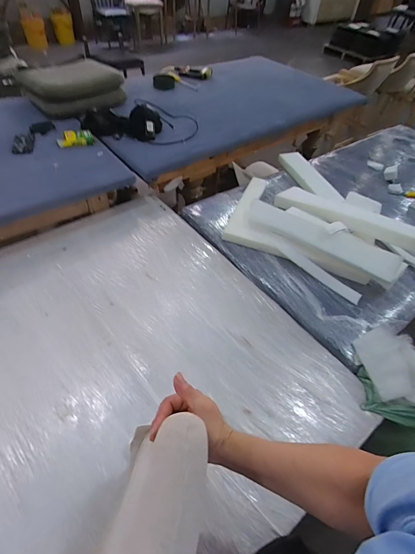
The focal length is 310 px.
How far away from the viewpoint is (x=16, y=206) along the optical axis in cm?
110.7

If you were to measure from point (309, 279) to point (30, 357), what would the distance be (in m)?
0.900

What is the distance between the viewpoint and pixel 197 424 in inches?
15.52

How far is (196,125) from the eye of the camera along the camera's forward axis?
153.4 centimetres

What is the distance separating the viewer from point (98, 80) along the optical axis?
1.574 m

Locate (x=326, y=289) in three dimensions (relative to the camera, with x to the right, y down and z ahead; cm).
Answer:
(41.1, 4.3, 107.5)

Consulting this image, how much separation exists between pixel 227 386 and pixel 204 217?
28.91 inches

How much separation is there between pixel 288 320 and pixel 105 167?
3.167ft

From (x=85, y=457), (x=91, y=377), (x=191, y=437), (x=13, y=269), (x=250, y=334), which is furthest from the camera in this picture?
(x=13, y=269)

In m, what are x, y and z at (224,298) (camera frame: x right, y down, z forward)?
(0.056, 0.071, 1.025)

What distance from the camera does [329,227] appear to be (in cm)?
113.3

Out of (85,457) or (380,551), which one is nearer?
(380,551)

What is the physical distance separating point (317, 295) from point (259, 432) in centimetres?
50.0

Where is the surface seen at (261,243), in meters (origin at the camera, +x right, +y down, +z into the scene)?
(0.203, -0.125, 1.173)

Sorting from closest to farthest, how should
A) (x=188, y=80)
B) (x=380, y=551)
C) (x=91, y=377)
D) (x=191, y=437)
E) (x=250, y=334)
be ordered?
(x=380, y=551) < (x=191, y=437) < (x=91, y=377) < (x=250, y=334) < (x=188, y=80)

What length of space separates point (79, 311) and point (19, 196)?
523 millimetres

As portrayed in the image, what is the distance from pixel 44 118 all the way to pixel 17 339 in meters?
1.140

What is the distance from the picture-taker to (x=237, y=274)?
112.1cm

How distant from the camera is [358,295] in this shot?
3.410 ft

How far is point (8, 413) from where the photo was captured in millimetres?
748

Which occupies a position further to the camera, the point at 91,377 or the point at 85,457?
the point at 91,377

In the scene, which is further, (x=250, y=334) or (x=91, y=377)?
(x=250, y=334)

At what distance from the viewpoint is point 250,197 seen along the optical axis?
127.3 centimetres
